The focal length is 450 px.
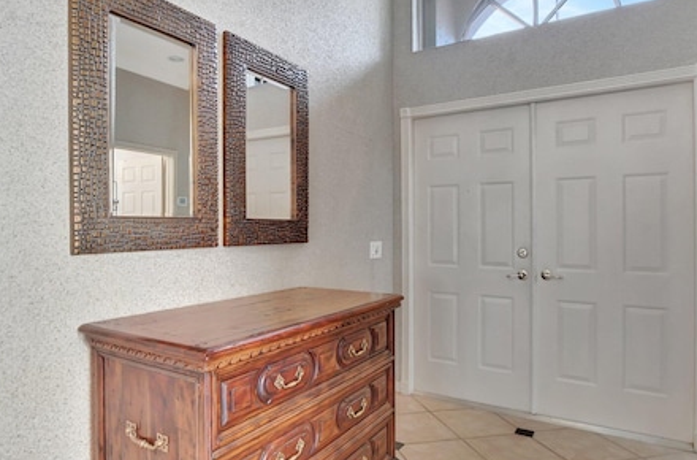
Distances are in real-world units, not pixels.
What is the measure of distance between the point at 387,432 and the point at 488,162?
6.42 ft

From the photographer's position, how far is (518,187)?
309 cm

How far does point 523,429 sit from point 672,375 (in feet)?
2.91

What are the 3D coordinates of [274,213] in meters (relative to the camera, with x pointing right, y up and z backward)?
(-0.37, 0.08, -2.17)

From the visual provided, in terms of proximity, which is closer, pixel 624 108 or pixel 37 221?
pixel 37 221

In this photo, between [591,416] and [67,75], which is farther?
[591,416]

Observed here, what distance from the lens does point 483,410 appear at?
320cm

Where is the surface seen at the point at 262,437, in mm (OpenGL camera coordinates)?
(-258, -607, -1291)

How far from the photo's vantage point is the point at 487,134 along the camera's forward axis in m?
3.19

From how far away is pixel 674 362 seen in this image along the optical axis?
9.03 ft

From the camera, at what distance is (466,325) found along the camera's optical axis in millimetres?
3267

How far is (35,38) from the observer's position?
1.18 m

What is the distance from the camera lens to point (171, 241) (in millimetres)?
1591

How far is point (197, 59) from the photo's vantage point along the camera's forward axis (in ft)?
5.52

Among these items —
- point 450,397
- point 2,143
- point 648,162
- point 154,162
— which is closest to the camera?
point 2,143

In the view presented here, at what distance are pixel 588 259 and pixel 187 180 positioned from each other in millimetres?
2493

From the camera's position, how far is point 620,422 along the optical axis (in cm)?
289

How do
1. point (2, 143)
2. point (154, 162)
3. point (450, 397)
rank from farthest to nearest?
point (450, 397) > point (154, 162) > point (2, 143)

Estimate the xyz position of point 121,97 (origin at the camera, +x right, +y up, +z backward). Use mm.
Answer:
(-754, 437, -1408)

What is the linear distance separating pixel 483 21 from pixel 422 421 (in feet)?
9.09

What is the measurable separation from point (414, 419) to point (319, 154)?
6.02ft

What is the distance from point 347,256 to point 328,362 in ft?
4.02
